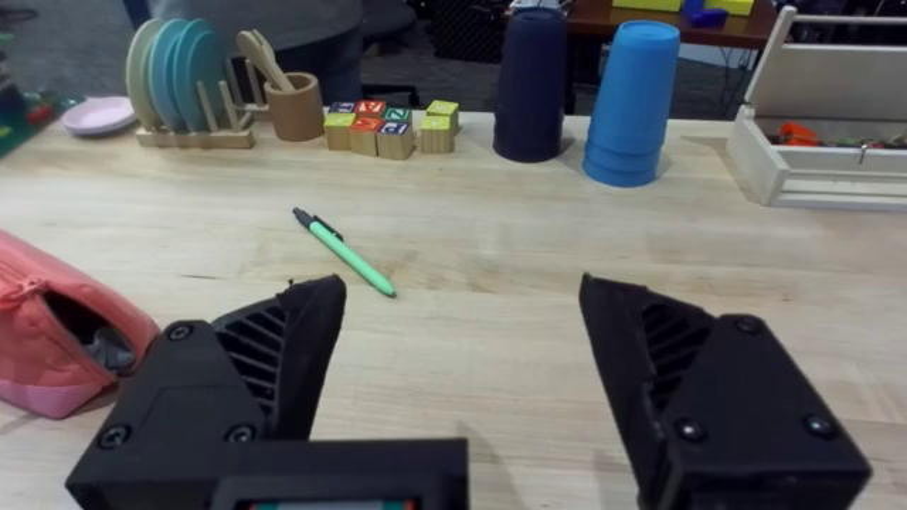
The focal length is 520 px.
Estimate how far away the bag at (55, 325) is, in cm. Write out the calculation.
Physical size ≈ 9.0 cm
Endpoints: (14, 403), (83, 273)
Size in the image = sqrt((83 - 14)^2 + (403 - 273)^2) = 147 px
Distance = focal length * physical size / size in the image = 520 * 9.0 / 147 = 31.8 cm
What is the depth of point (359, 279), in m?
0.41
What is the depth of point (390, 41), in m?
3.34
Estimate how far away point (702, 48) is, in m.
2.70
